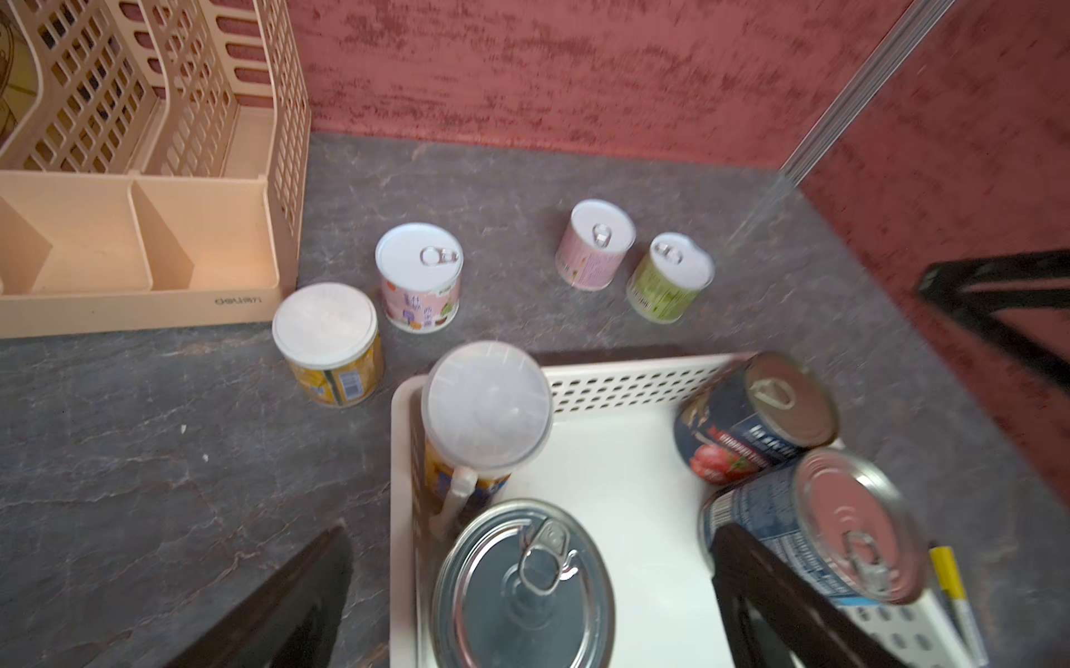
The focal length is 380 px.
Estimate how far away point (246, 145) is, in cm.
44.2
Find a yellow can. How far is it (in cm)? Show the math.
Pixel: (325, 325)
Edges: (303, 287), (367, 396)
Size in pixels = sqrt((367 - 303)^2 + (396 - 287)^2) = 126 px
Real size: about 9.1 cm
Distance from the camera = focal length * real size / size in pixels = 380 * 9.1 / 126 = 27.4 cm
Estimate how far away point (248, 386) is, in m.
0.30
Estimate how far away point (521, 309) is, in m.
0.41
